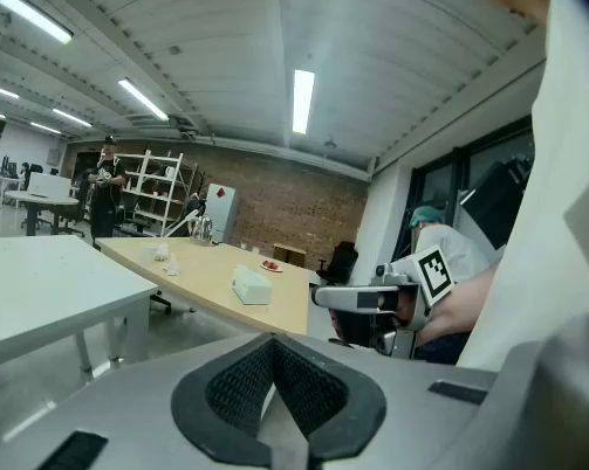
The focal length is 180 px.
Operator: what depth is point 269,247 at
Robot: 12.2 feet.
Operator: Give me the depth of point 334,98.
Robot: 6.9 feet.
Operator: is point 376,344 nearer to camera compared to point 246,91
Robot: Yes.
